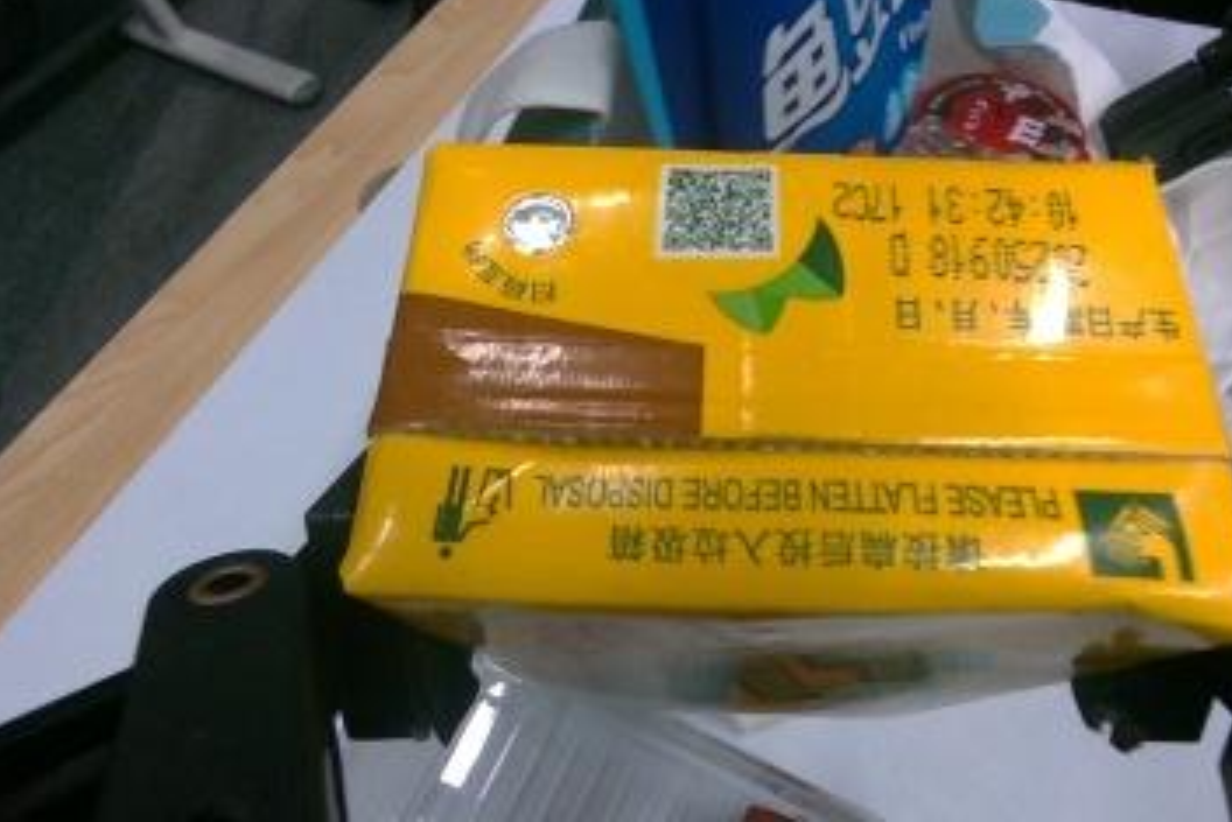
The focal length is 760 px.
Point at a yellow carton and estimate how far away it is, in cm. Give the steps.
Pixel: (803, 452)
Opposite edges: (377, 418), (1230, 444)
Span in pixels = sqrt((1230 - 377)**2 + (444 - 418)**2) = 853 px
Physical span ~ 7.5 cm
Depth = focal length * physical span / span in pixels = 760 * 7.5 / 853 = 6.7 cm
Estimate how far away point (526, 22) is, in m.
0.49
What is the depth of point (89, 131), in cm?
142.0
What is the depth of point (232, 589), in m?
0.07
